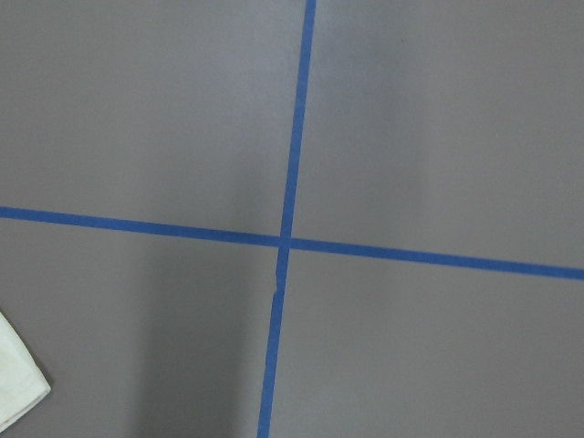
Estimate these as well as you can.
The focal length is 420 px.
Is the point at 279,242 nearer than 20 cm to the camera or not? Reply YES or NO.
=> NO
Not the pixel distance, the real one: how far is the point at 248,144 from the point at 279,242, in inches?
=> 3.7 in
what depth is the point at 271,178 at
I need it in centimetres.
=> 38.7 cm
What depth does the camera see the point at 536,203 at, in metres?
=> 0.384 m
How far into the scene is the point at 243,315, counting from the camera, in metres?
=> 0.372 m
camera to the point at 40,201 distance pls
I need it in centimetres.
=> 38.5 cm
